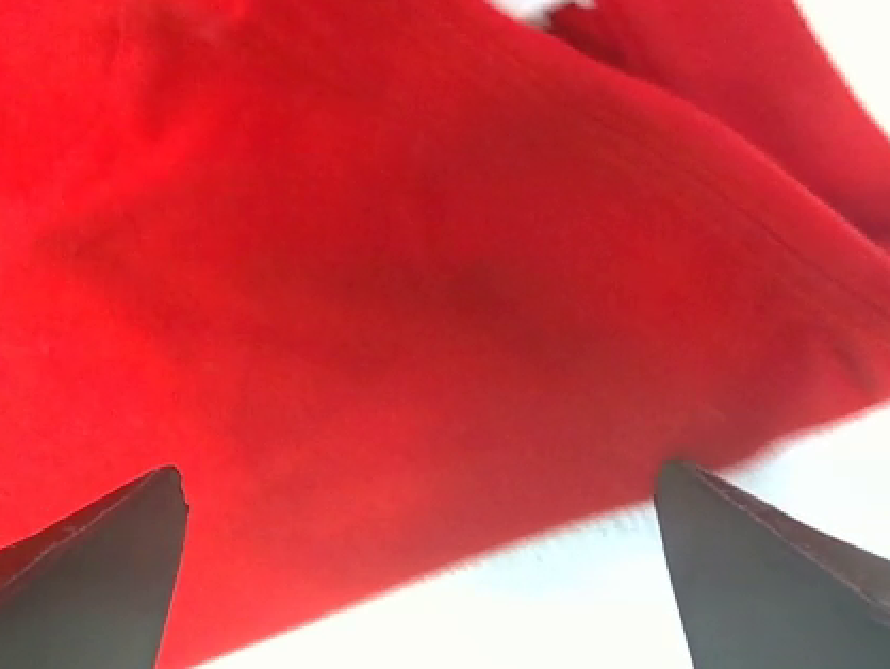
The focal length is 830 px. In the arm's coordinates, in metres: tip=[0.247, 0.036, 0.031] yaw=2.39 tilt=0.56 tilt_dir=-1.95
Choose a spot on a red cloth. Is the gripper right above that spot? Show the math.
Red cloth: at (147, 167)
Going straight down, the gripper lands at: (432, 456)
Gap right in the image: about -0.054 m
Gap up in the image: about 0.053 m
Image right, in the arm's axes = (cos(yaw), sin(yaw)) = (cos(2.39), sin(2.39)) = (-0.731, 0.683)
Image up, in the arm's axes = (-sin(yaw), cos(yaw)) = (-0.683, -0.731)
Move = gap right * image right + gap up * image up = -0.054 * (-0.731, 0.683) + 0.053 * (-0.683, -0.731) = (0.003, -0.076) m
Goal = tip + move = (0.247, 0.036) + (0.003, -0.076) = (0.250, -0.040) m
Distance to move = sqrt(0.003^2 + (-0.076)^2) = 0.076 m
Lined up (within 0.02 m)? 0.076 >= 0.02, so no
